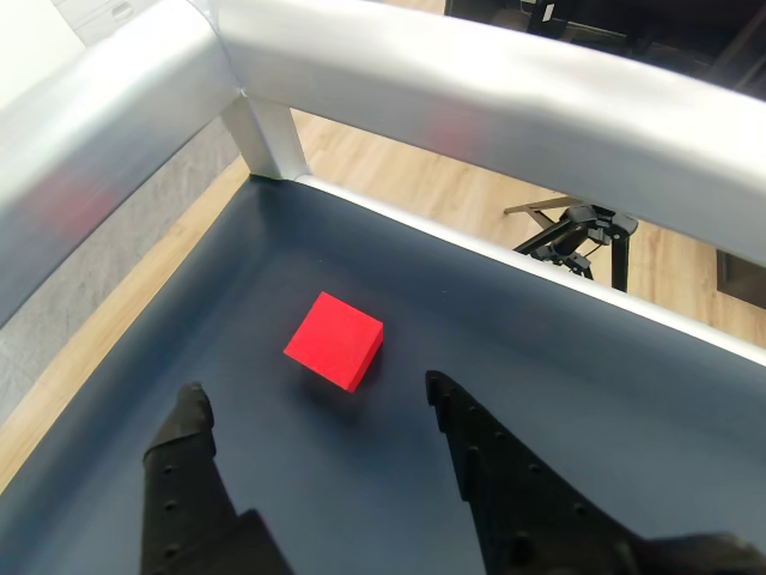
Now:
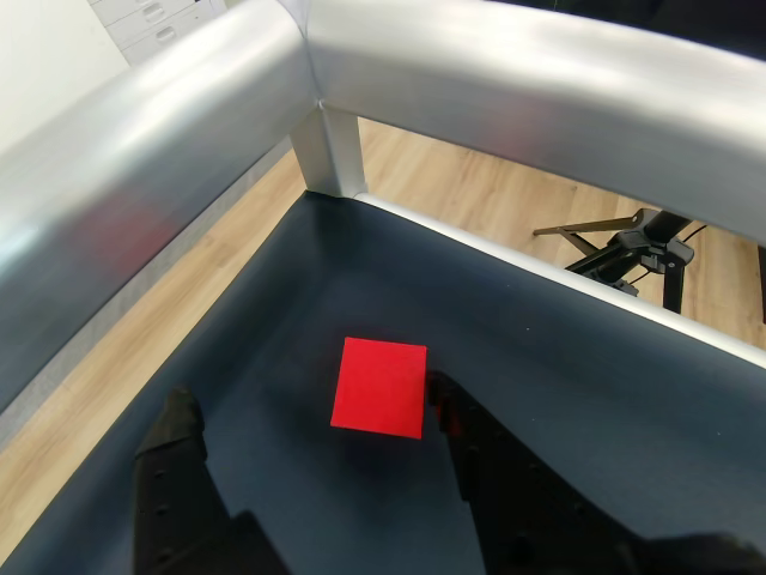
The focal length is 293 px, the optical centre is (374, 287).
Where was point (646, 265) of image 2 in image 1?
[592, 237]
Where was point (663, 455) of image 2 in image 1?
[549, 389]
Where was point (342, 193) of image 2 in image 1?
[282, 175]
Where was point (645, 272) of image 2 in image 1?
[596, 245]
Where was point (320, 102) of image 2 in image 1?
[241, 90]
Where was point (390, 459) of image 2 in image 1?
[322, 405]
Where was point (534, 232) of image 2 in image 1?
[505, 211]
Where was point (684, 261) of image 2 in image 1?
[627, 233]
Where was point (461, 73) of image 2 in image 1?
[350, 67]
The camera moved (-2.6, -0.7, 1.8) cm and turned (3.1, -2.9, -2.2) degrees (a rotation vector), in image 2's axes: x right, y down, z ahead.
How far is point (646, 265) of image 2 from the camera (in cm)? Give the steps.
Same point in image 1: (592, 237)
Lens distortion: small
Corrected for the turn = (592, 237) rotated by (-3.1, 2.9, 2.2) degrees = (616, 260)
Disparity in x = 616 - 646 = -30 px
Pixels from centre = 616 - 374 = 242 px
Depth = (focal length * move right - pixels from centre * move ahead) / disparity = (293 * (-2.6) - 242 * 1.8) / (-30) = (-761.8 - 435.6) / (-30) = -1197.4 / (-30) = 39.9 cm
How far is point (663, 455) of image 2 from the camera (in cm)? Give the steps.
Same point in image 1: (549, 389)
Lens distortion: small
Corrected for the turn = (549, 389) rotated by (-3.1, 2.9, 2.2) degrees = (569, 418)
Disparity in x = 569 - 663 = -94 px
Pixels from centre = 569 - 374 = 195 px
Depth = (focal length * move right - pixels from centre * move ahead) / disparity = (293 * (-2.6) - 195 * 1.8) / (-94) = (-761.8 - 351) / (-94) = -1112.8 / (-94) = 11.8 cm
